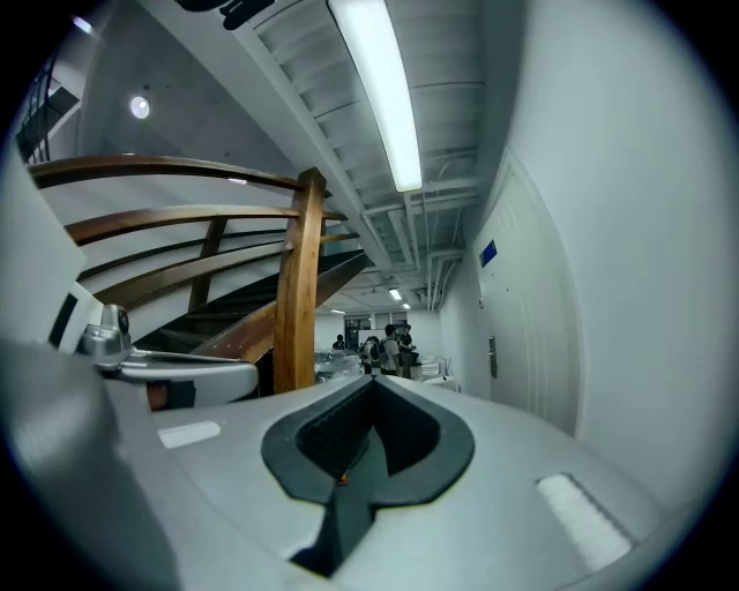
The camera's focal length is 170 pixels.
Q: What's the depth to the spot at pixel column 409, row 188 (centimetres)?
A: 109.5 cm
Q: Checking: how far is the spot at pixel column 525, row 241 from my camera right now (centimetres)?
A: 71.0 cm
Q: Length of the straight line joining the spot at pixel column 409, row 188 and the spot at pixel column 501, row 217 (centimetres)?
A: 64.2 cm
Q: What's the depth of the spot at pixel column 315, row 165 in this frame (centimetres)?
A: 97.4 cm
Q: Depth reading at the spot at pixel column 469, row 358 (centimetres)?
A: 218.1 cm
Q: Range to the spot at pixel column 501, row 217 (centimetres)?
A: 90.4 cm
